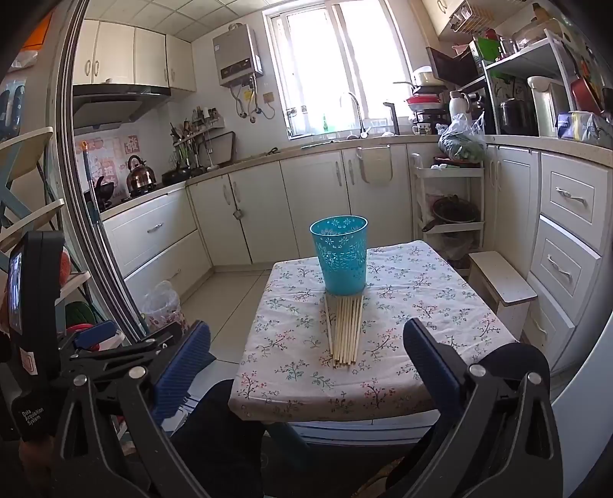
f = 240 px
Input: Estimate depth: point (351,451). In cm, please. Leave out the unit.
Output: 50.1
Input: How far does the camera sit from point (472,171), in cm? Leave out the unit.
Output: 85.3
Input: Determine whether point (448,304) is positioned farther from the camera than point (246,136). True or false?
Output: false
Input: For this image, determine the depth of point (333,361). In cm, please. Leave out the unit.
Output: 36.7
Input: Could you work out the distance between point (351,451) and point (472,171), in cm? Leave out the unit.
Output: 121.5
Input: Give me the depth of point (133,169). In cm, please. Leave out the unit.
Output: 126.7
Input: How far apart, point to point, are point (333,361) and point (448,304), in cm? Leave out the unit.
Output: 26.5
